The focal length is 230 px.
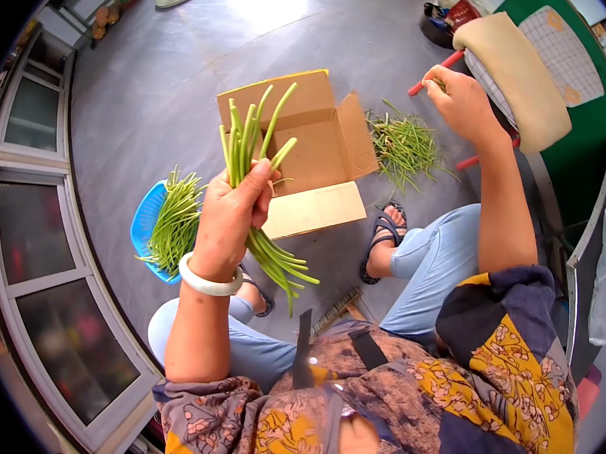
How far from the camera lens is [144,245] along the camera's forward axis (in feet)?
2.238

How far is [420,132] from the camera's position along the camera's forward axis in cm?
66.1

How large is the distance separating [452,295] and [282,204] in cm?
49.1

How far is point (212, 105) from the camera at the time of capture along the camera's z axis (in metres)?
0.716

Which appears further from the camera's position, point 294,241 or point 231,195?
point 294,241

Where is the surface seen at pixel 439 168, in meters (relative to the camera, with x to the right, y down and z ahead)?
(0.463, -0.200, 0.677)

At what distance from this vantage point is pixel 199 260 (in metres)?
0.221

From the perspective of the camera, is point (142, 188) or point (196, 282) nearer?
point (196, 282)

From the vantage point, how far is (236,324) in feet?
1.223

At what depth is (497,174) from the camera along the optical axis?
0.191m

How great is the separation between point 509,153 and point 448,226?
0.166 m

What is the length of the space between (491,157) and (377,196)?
20.59 inches

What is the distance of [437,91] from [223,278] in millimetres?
345

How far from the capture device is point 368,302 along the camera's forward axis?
2.399 feet

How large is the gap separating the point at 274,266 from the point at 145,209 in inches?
25.47

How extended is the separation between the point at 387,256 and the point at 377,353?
358 mm

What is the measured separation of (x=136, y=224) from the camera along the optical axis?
0.657 metres

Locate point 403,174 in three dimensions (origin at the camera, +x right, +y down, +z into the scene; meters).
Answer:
(0.320, -0.167, 0.684)

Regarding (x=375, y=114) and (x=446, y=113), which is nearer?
(x=446, y=113)

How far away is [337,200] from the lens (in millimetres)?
602

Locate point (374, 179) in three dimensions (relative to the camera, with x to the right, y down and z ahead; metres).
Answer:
(0.224, -0.151, 0.700)
